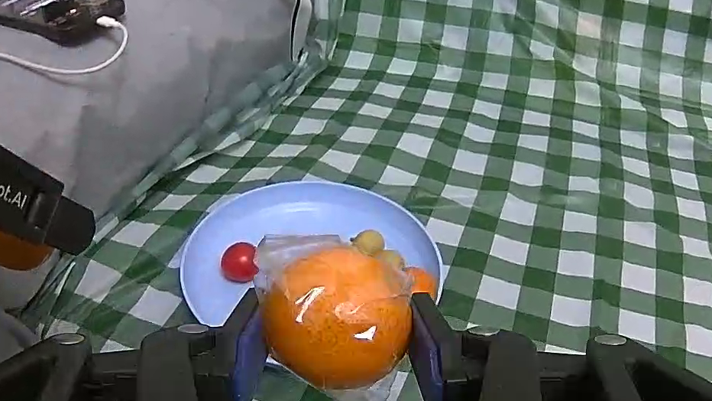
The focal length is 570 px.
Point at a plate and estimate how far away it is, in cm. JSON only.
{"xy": [283, 207], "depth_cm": 49.3}
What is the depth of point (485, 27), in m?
0.717
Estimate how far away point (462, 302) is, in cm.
42.3
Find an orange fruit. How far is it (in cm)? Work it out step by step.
Position in the image: (338, 314)
Endpoints: (282, 274), (397, 361)
Size in the image = √((397 − 282)² + (361 − 274)²) = 144 px
Actual size ≈ 3.2 cm
Depth = focal length × actual size / size in the image = 570 × 3.2 / 144 = 12.7 cm
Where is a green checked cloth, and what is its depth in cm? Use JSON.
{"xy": [643, 49], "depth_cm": 66.0}
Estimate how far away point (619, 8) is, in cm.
65.6
